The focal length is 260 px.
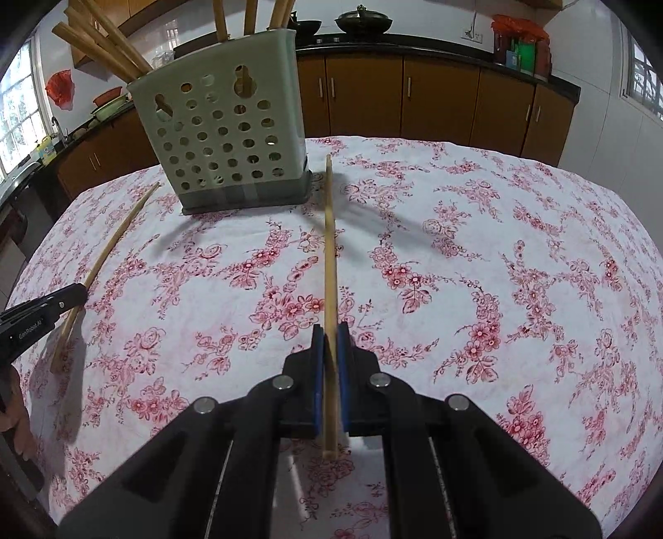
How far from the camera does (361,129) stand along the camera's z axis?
1.222 meters

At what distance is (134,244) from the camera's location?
0.665 ft

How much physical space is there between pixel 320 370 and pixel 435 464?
0.052 m

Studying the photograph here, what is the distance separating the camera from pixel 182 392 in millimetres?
113

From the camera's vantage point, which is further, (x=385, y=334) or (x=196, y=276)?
(x=196, y=276)

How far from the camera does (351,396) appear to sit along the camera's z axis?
0.073 meters

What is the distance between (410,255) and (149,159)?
6.351 feet

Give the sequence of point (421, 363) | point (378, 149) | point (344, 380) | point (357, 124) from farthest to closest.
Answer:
point (357, 124) → point (378, 149) → point (421, 363) → point (344, 380)

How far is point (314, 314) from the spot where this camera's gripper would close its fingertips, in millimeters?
20

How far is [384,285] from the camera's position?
153 millimetres

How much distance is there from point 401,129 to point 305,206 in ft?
4.199

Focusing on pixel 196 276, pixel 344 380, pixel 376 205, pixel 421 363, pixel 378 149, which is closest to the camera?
pixel 344 380

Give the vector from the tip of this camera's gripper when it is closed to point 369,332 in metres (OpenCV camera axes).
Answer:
(0.020, -0.003, 0.004)

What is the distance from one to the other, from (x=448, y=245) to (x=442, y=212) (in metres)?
0.040

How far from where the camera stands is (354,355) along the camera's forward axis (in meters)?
0.094

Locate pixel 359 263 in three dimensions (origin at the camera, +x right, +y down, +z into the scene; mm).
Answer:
(20, -4, 165)

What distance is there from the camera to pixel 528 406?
3.60 inches

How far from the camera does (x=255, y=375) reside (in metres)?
0.121

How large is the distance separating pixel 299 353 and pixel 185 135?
0.185 meters

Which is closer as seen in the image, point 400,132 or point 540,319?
point 540,319

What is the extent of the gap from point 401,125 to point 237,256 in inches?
52.79

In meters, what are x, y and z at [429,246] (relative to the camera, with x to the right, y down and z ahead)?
(0.072, -0.018, 0.173)

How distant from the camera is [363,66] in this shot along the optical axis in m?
0.945

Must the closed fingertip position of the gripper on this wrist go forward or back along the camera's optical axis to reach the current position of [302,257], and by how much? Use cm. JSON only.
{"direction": "forward", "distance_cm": 4.3}

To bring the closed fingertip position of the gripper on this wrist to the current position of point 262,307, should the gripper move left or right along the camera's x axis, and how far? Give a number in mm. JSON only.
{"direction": "left", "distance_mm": 41}

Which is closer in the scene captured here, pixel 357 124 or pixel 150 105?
pixel 150 105

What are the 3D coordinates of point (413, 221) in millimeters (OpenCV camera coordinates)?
(66, -39, 191)
